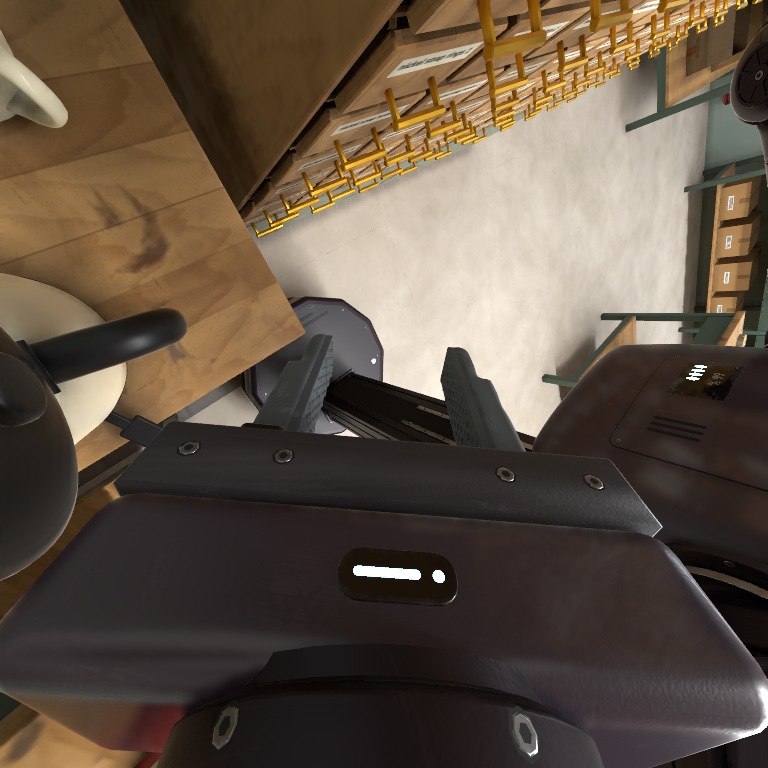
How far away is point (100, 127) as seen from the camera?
0.948ft

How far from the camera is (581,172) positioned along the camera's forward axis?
7.542ft

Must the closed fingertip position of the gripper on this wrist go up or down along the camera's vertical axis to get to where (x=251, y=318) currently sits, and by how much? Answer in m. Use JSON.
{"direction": "up", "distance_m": 0.068}

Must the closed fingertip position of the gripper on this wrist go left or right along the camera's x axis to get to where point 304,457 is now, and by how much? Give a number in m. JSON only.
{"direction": "left", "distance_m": 0.020}

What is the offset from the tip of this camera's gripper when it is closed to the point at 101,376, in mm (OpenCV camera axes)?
(-219, 8, 79)

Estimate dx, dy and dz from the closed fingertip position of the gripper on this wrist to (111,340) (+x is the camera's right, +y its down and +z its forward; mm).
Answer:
(-153, -11, 11)

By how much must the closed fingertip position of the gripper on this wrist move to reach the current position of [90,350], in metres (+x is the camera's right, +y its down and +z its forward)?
(-0.161, -0.005, 0.007)

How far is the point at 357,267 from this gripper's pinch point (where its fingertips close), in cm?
136.2

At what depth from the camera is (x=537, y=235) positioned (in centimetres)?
213.4

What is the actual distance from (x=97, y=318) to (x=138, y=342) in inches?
6.29

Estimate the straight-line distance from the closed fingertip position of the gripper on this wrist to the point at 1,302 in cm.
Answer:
22.2

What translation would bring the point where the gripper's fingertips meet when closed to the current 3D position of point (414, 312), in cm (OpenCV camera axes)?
(15.7, -36.0, 148.9)

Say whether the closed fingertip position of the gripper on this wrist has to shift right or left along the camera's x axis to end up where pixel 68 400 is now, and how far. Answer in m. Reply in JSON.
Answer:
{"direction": "left", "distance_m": 0.187}

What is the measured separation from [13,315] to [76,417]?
65mm

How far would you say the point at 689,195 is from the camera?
363.1cm

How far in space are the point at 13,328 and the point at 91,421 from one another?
97mm

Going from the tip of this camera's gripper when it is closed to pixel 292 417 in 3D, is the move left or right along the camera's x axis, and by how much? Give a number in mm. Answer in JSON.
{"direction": "left", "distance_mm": 32}

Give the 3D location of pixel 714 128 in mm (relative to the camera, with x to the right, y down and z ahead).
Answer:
(3690, -2852, 3528)

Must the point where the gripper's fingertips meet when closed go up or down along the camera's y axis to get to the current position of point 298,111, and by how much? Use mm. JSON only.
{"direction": "up", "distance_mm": 243}

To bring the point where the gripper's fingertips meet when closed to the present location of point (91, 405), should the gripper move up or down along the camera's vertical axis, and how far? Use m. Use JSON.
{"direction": "down", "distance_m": 0.029}
